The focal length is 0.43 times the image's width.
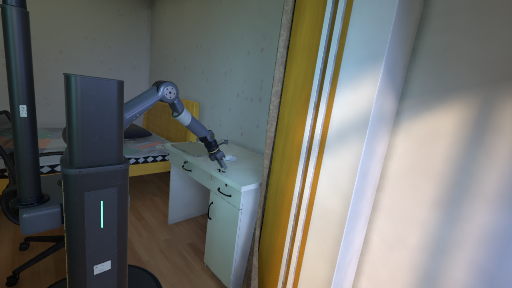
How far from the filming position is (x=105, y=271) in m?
0.745

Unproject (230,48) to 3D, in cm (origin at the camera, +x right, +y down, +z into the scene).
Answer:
(-24.2, -90.4, 215.9)

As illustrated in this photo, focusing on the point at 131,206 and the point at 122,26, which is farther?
the point at 122,26

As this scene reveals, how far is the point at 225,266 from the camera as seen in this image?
1.425 meters

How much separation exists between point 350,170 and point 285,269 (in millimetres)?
675

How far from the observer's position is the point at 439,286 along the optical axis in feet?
3.416

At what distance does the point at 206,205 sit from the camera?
231.5 centimetres

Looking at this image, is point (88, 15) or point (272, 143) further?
point (88, 15)

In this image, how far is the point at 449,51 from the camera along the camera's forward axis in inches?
38.28

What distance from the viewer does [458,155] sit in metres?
0.970

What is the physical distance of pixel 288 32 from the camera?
112.4cm

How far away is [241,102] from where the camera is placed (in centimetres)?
209.0

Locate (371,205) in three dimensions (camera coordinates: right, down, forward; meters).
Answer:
(0.616, 0.328, 1.215)

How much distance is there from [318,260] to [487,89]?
3.295 ft

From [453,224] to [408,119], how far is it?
1.627 feet

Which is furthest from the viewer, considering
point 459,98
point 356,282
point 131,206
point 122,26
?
point 122,26

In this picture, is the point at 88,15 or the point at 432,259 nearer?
the point at 432,259

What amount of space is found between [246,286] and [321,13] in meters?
1.482

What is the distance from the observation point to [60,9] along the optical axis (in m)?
2.762

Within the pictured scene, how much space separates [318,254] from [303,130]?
59.8 centimetres

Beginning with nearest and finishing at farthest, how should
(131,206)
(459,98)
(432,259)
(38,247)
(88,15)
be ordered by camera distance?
(459,98) < (432,259) < (38,247) < (131,206) < (88,15)

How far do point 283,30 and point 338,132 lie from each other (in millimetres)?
564

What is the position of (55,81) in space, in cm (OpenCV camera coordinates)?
(-253.5, -79.0, 288.3)
